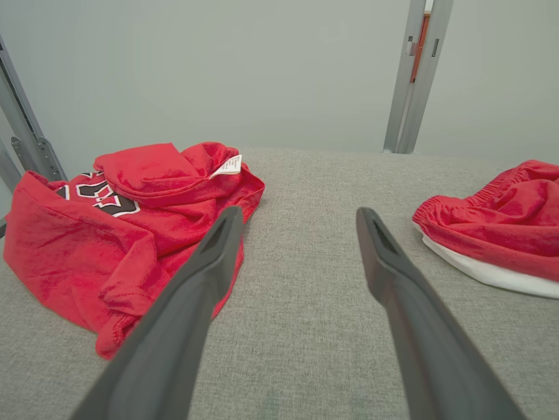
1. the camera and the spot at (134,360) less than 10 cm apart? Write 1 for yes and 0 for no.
1
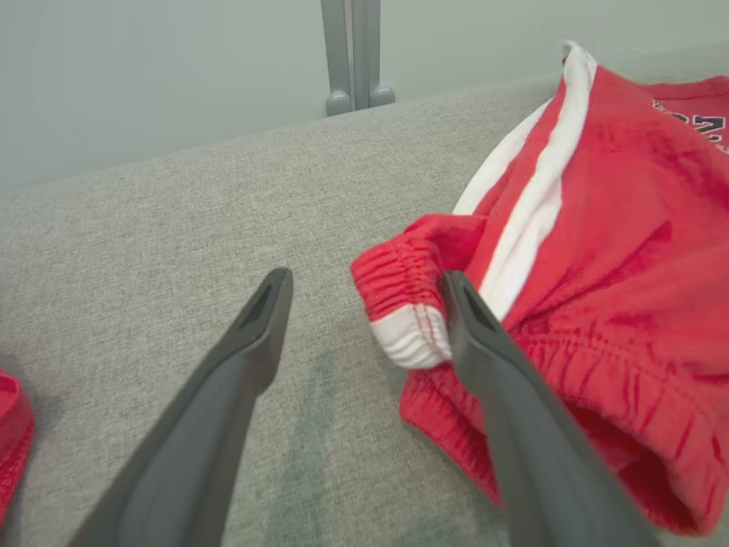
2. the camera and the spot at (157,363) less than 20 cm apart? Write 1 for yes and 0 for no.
1
